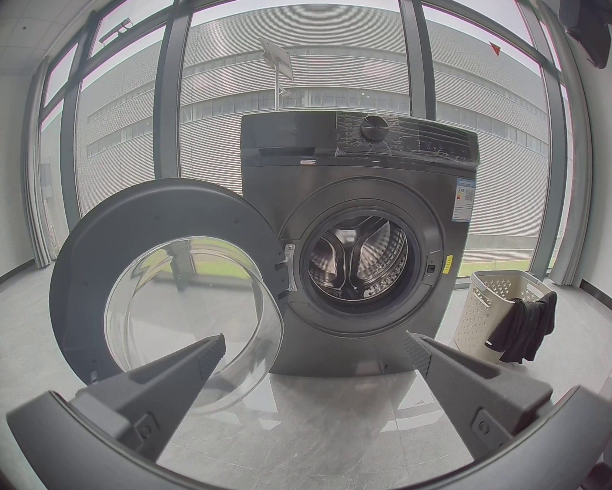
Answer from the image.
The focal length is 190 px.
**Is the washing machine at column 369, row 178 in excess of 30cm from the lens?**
Yes

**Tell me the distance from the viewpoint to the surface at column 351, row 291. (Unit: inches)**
22.2in

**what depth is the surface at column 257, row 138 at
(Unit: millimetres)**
370mm

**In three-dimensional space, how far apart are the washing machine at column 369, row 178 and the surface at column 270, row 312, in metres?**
0.336m

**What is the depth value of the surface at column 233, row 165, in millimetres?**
1024mm

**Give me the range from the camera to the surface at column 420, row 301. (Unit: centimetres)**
49.3cm

